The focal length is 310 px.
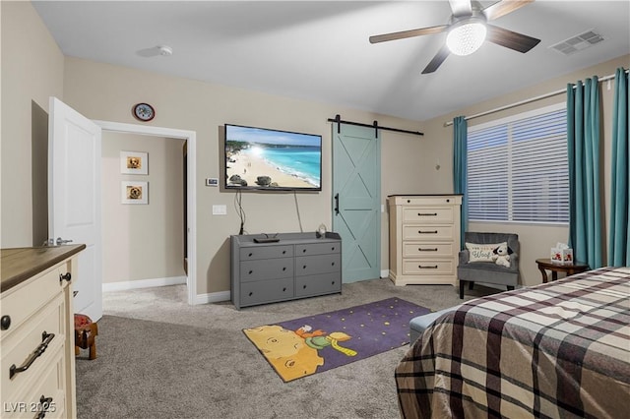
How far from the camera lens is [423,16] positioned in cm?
236

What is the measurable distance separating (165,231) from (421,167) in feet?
14.1

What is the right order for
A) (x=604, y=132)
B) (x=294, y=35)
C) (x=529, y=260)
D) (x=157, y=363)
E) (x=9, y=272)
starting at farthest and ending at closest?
(x=529, y=260), (x=604, y=132), (x=294, y=35), (x=157, y=363), (x=9, y=272)

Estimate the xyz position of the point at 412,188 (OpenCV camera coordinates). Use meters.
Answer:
(1.69, -0.37, 5.28)

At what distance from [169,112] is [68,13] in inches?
47.7

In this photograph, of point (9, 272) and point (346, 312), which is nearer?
point (9, 272)

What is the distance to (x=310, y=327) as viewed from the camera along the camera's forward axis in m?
2.86

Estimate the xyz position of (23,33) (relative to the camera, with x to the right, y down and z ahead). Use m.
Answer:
(-1.99, -1.20, 2.09)

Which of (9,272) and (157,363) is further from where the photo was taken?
(157,363)

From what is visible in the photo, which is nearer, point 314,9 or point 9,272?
point 9,272

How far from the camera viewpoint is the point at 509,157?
4.04 metres

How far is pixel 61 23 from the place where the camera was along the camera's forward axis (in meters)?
2.44

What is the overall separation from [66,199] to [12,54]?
3.51 feet

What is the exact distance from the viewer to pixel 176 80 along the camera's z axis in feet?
11.4

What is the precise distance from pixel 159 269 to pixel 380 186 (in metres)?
3.58

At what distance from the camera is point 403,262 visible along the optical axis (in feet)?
14.6

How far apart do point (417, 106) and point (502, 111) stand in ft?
3.61

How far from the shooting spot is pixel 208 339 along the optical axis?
259 centimetres

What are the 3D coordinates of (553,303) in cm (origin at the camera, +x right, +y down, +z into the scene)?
(101, 40, 129)

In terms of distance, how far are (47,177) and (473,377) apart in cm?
328

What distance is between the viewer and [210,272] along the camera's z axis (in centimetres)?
365

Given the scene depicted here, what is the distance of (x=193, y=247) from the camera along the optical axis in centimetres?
355

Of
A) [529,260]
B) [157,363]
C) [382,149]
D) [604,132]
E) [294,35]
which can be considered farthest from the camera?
[382,149]
